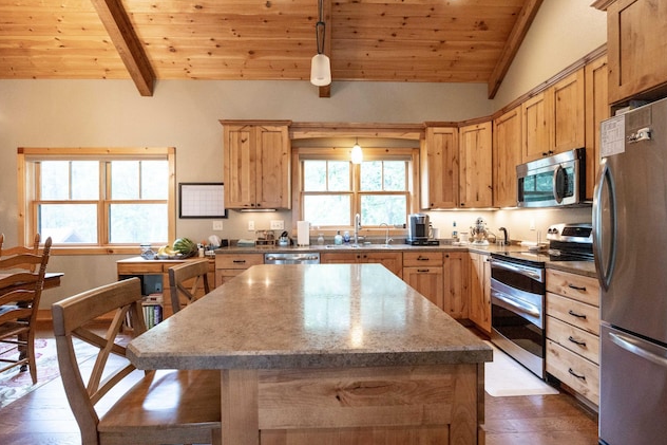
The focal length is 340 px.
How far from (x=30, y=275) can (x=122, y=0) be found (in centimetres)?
278

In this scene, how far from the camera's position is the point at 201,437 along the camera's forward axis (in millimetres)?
987

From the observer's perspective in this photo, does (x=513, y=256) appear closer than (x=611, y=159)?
No

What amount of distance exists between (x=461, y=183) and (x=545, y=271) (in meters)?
1.76

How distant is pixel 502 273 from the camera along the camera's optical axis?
2.96 m

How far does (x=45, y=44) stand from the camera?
12.5 ft

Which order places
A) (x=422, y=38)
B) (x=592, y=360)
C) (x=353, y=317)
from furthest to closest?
(x=422, y=38) > (x=592, y=360) > (x=353, y=317)

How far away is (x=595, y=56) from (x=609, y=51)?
0.65m

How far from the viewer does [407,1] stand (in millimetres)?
3474

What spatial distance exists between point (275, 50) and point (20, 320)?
361 centimetres

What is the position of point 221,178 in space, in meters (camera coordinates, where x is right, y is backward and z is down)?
(-1.41, -4.23, -0.56)

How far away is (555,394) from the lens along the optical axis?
2328mm

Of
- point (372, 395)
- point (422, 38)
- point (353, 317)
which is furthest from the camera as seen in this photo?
point (422, 38)

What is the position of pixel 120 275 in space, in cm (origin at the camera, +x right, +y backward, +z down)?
(-232, -368, 57)

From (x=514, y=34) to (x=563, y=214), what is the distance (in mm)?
2089

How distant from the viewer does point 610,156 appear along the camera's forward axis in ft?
5.62

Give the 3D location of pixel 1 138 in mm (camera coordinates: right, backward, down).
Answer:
(-4053, -4134, -1018)

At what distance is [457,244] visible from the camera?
4.12m

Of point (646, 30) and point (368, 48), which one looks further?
point (368, 48)

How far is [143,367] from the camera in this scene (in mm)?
750

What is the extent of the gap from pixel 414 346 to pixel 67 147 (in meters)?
4.99

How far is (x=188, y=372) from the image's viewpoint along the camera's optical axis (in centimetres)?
136

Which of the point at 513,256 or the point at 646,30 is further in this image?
the point at 513,256
